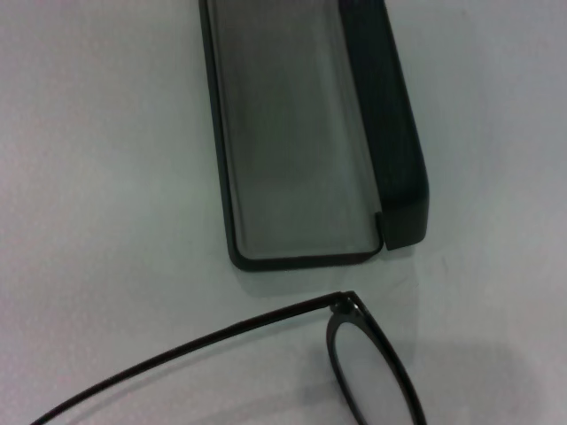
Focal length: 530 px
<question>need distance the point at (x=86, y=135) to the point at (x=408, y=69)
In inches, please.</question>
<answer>7.0in</answer>
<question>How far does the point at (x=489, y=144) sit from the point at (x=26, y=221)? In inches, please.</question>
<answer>9.4in</answer>
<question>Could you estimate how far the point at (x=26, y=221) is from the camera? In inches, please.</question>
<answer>8.9in</answer>
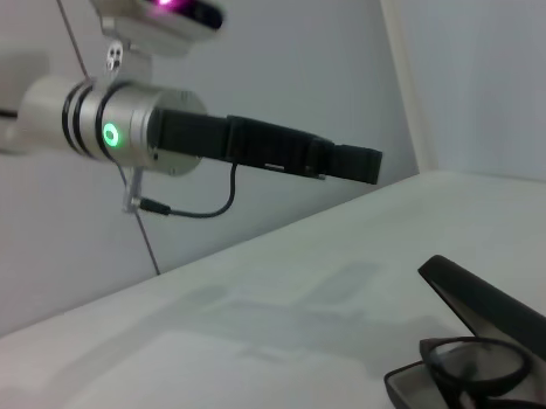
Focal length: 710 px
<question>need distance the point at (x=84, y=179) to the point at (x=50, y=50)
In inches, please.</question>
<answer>5.3in</answer>
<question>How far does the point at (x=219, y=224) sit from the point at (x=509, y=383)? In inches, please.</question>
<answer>20.8in</answer>
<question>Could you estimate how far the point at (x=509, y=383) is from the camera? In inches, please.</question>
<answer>14.4in</answer>
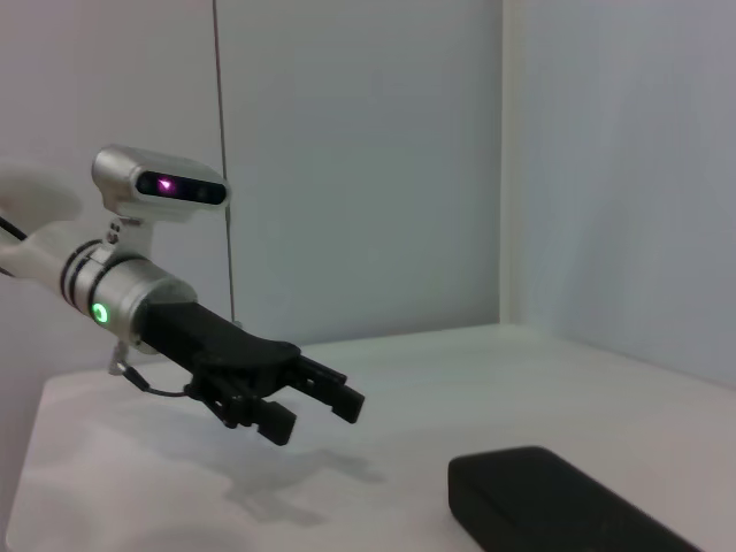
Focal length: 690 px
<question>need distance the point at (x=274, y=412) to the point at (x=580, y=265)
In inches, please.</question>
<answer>20.3in</answer>
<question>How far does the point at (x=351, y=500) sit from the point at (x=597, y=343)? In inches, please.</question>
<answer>17.5in</answer>
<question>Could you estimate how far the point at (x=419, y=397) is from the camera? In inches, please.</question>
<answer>26.0in</answer>
